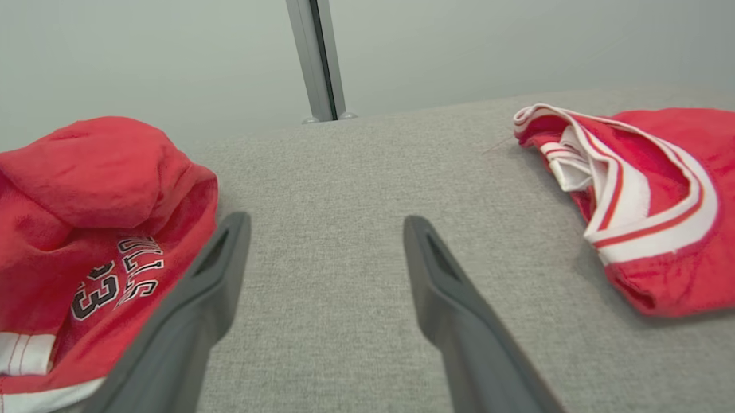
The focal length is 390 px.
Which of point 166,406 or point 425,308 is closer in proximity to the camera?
point 166,406

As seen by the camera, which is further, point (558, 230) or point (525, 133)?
point (525, 133)

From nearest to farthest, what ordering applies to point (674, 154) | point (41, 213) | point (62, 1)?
point (41, 213)
point (674, 154)
point (62, 1)

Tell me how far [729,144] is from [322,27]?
1.756ft

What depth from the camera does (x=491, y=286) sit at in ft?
0.678

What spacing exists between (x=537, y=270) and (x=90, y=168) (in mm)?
244

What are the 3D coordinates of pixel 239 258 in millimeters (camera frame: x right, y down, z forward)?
(-31, 12, 91)

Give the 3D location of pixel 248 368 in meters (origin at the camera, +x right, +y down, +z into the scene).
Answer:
(-0.057, 0.077, 0.183)

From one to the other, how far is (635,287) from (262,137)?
345 millimetres

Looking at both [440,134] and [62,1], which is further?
[62,1]

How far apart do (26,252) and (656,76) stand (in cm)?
81.6

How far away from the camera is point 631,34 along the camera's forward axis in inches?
24.06

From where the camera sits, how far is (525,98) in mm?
419

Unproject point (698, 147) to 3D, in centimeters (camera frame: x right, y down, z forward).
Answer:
(19.2, -3.4, 23.9)

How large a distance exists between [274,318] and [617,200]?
0.606ft

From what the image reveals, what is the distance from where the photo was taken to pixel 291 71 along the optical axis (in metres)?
0.655

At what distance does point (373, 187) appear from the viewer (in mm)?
287

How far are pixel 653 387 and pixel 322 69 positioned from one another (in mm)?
620

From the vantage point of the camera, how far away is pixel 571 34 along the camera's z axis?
0.614 m

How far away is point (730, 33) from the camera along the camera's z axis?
0.603m

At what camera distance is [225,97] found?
684 millimetres

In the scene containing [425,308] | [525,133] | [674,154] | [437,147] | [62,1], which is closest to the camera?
[425,308]

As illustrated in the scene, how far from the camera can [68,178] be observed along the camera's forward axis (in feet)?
0.608
